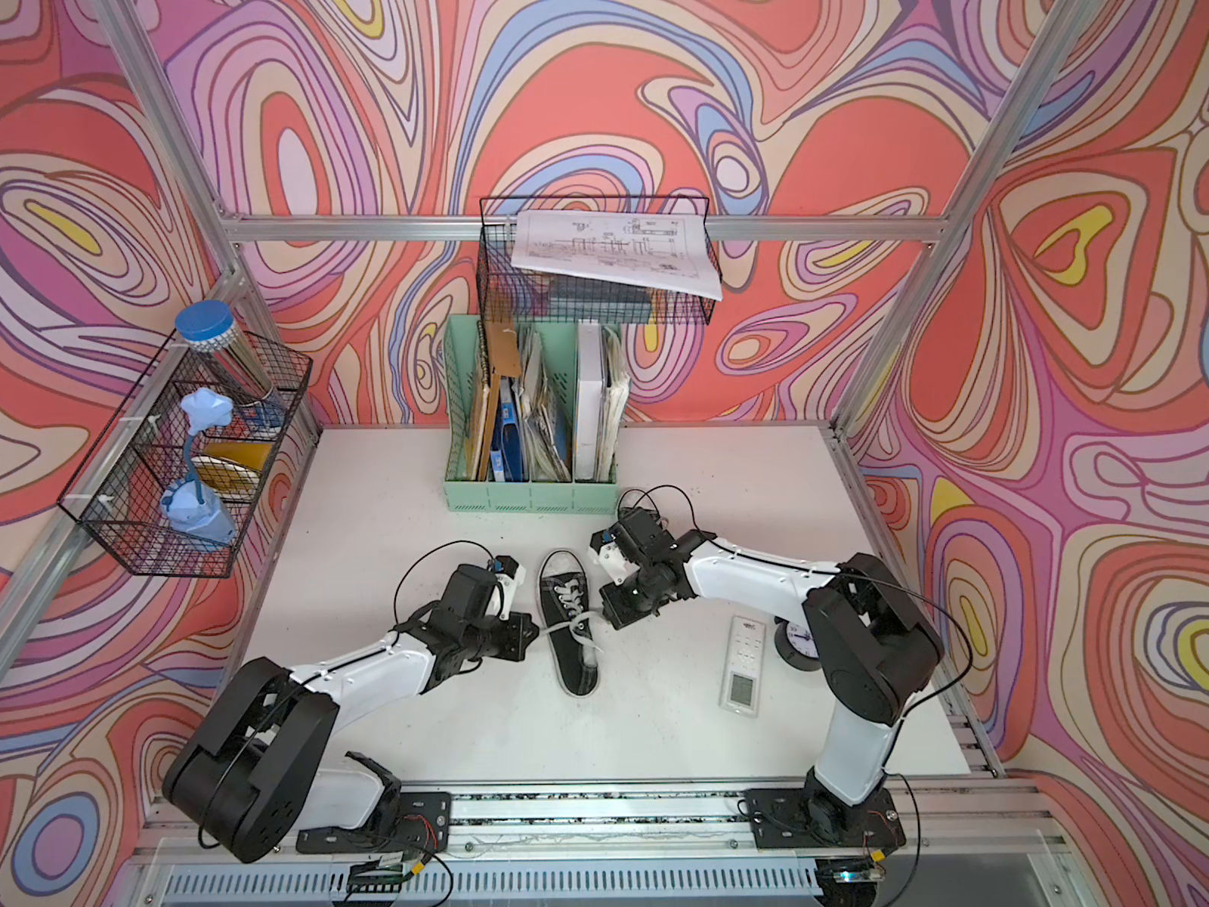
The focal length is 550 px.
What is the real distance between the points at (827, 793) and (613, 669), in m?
0.332
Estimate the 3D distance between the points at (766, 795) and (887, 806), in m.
0.162
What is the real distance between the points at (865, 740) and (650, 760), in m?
0.336
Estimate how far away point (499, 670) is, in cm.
88.8
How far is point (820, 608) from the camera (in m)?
0.495
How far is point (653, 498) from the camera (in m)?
1.057
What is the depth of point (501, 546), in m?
1.030
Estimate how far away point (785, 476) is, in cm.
114.3
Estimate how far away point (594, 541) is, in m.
0.884
